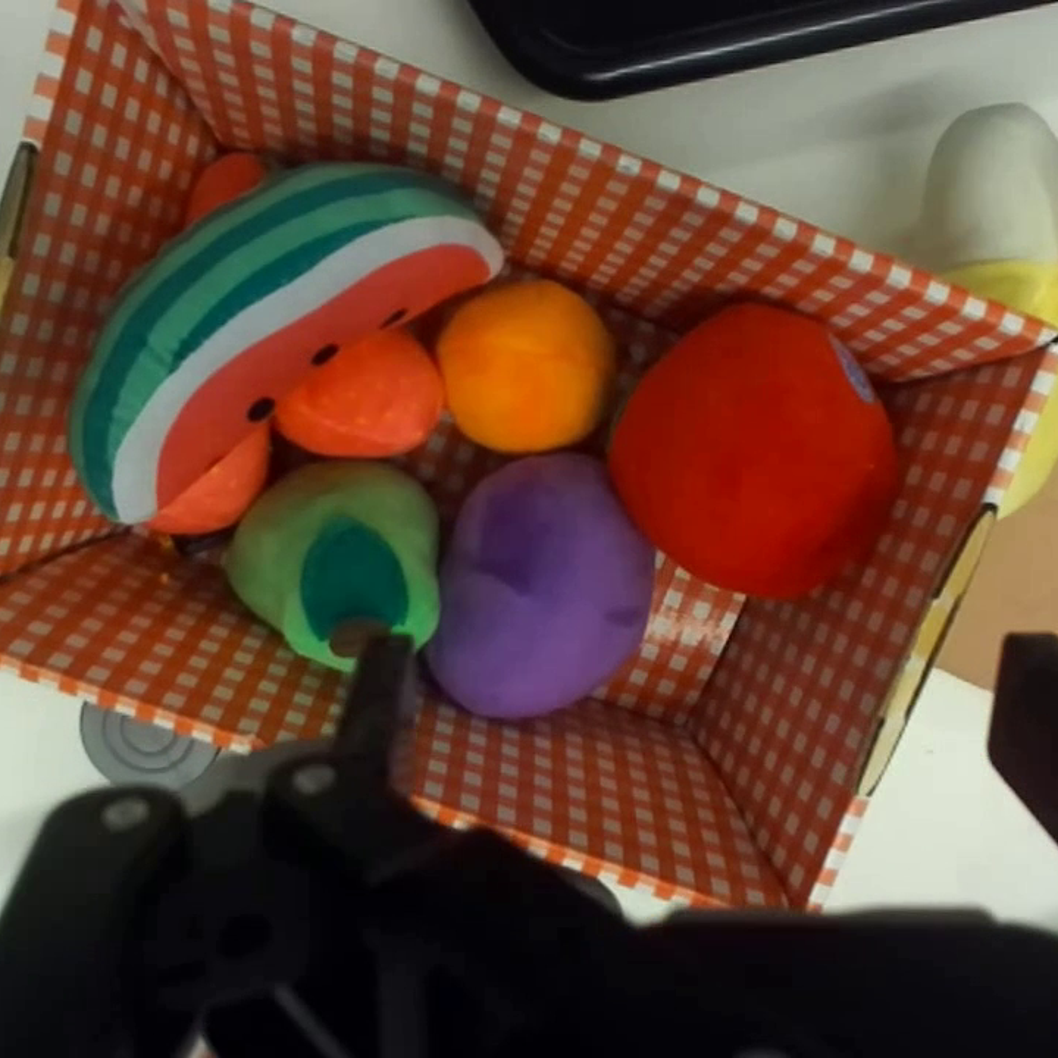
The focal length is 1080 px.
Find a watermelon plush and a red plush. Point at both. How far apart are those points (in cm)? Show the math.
Watermelon plush: at (281, 324), depth ≈ 26.4 cm
Red plush: at (756, 450), depth ≈ 28.1 cm
Gap across the image ≈ 12.4 cm
Depth gap = 28.1 - 26.4 = 1.7 cm
Straight-line distance = √(gap across the image² + depth gap²) = √(12.4² + 1.7²) = 12.5 cm
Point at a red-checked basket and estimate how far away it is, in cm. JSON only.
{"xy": [808, 736], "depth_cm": 31.7}
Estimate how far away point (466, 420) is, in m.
0.332
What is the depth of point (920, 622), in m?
0.280
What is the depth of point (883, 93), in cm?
35.6
